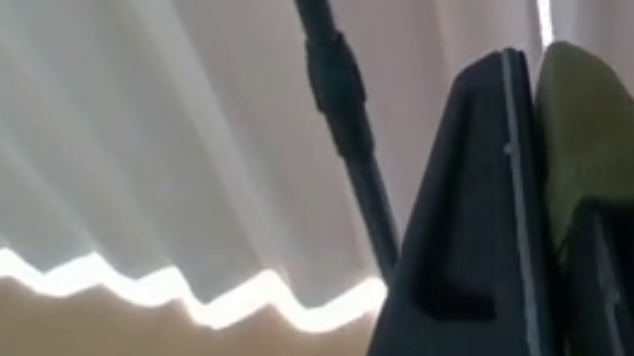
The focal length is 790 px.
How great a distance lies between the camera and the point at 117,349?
148.8 centimetres

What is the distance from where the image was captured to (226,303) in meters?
1.457

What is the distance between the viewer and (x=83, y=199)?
4.404 feet

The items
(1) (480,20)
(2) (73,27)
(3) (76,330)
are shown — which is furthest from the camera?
(3) (76,330)

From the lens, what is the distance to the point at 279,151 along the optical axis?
3.548ft

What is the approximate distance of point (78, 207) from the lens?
136.9 centimetres

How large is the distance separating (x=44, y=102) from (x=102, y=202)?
0.741ft

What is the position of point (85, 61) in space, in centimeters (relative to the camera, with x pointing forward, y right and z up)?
(106.5, -28.4, 15.1)

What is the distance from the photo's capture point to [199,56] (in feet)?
3.144

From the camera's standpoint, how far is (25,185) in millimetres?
1362

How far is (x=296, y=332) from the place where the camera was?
1.389 m

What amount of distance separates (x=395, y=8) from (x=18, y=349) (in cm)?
104.7

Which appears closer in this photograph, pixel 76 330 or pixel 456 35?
pixel 456 35

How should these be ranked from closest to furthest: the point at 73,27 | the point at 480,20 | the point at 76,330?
the point at 480,20
the point at 73,27
the point at 76,330

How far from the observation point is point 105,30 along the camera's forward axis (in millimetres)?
1015

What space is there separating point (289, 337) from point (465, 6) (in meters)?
0.756

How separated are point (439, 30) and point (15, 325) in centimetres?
107.4

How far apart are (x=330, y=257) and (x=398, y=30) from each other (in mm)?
497

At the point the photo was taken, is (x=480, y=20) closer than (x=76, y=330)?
Yes

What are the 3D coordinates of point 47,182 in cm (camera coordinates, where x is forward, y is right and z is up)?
(133.0, -40.6, -0.2)

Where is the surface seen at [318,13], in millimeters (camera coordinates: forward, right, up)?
(461, 2, 97)

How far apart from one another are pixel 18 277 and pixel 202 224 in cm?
54.1
